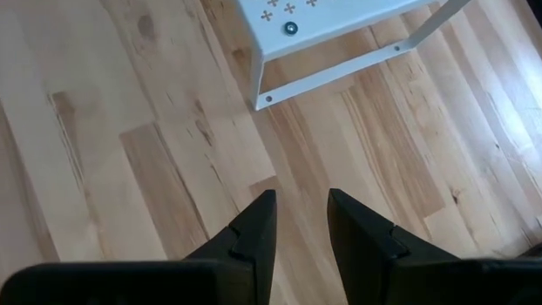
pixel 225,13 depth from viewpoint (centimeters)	32.5
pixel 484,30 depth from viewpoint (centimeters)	35.5
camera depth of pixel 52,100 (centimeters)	29.4
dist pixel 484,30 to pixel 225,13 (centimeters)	33.5
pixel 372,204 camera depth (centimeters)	31.3
